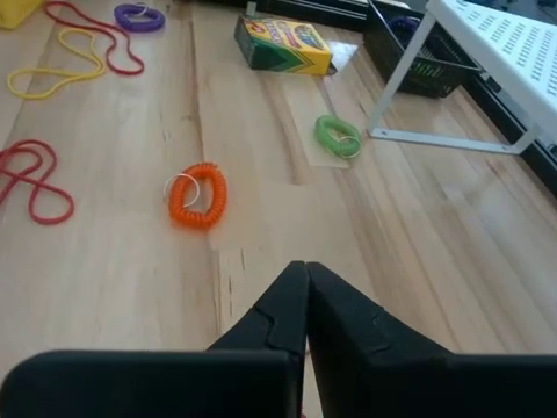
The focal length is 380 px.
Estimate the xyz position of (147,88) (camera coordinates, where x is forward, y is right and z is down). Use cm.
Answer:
(34.3, -11.9, -11.0)

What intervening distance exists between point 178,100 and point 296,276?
11.55 inches

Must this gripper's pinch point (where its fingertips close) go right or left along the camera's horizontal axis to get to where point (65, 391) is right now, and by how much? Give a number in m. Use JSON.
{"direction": "left", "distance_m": 0.029}

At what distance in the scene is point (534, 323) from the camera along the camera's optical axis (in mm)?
287

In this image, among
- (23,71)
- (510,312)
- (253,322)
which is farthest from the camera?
(23,71)

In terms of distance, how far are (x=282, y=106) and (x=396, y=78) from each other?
0.112 metres

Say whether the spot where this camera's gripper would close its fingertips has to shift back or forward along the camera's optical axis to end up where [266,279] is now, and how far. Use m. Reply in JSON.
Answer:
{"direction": "forward", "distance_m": 0.138}

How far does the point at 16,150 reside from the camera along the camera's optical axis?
0.258 m

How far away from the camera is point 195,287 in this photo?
229 mm

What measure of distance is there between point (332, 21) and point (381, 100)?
0.257 meters

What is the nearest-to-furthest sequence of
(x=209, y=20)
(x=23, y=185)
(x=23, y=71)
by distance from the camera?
(x=23, y=185), (x=23, y=71), (x=209, y=20)

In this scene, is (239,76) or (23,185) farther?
(239,76)

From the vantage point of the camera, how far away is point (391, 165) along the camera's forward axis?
0.369 metres

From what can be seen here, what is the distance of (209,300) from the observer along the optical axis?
0.226 m

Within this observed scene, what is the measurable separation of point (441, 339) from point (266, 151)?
20.0 centimetres

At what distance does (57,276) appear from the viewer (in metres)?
0.210

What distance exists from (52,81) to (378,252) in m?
0.303

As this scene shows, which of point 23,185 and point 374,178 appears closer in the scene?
point 23,185

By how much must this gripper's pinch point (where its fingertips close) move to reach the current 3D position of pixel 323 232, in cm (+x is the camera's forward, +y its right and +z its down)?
(17.8, 2.4, -0.1)

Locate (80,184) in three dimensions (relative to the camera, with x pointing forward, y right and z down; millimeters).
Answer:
(255, -135, -17)

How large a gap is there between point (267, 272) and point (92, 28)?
0.320 metres

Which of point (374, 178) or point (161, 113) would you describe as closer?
point (161, 113)

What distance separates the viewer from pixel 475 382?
3.4 centimetres

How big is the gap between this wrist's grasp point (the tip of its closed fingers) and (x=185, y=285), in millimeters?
139

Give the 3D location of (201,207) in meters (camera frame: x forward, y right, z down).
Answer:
(0.270, -0.055, -0.001)

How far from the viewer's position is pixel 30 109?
28.7cm

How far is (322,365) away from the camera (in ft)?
0.275
